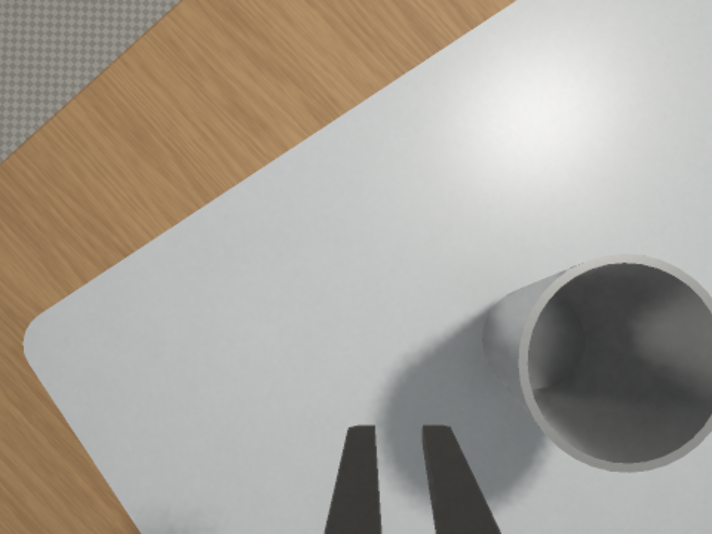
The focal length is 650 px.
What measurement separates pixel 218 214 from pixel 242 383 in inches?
3.14

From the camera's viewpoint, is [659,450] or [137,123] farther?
[137,123]

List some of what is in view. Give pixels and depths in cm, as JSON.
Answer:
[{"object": "cup", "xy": [614, 361], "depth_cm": 27.9}]

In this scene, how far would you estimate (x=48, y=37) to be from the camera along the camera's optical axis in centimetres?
113.9

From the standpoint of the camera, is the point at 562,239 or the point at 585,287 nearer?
the point at 585,287

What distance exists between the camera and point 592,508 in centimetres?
30.6

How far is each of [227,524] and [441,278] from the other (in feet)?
0.497

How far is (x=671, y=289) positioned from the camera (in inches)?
8.94

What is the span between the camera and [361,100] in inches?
12.09

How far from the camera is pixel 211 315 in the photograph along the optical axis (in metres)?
0.300

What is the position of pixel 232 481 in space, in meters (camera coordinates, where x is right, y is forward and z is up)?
(-0.057, 0.298, -0.099)

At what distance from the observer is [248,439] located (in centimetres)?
29.9

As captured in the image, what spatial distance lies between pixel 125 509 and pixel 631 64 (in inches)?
12.50

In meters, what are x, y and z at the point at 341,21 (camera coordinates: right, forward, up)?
(-0.007, 0.308, 0.117)

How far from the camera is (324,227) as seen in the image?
30.4cm

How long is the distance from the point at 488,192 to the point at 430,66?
0.066 metres

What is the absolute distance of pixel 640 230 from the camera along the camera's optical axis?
1.022ft

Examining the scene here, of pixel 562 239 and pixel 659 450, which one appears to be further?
pixel 562 239
